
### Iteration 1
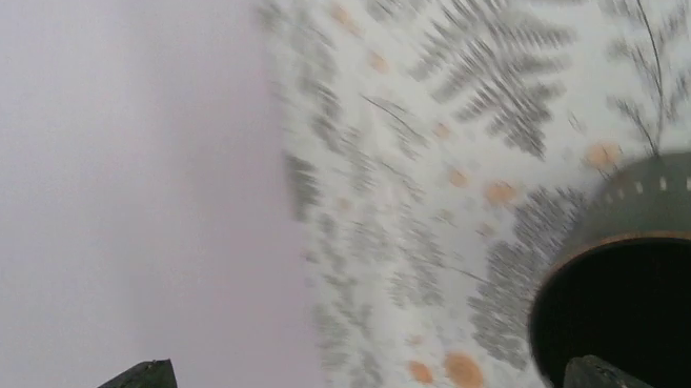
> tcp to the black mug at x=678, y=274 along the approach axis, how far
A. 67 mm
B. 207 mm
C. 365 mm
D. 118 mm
D

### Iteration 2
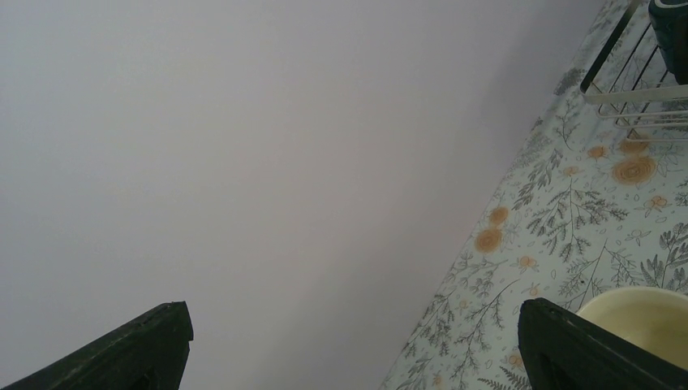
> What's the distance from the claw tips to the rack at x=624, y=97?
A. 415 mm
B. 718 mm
A
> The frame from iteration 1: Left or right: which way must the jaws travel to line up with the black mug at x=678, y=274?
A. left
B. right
B
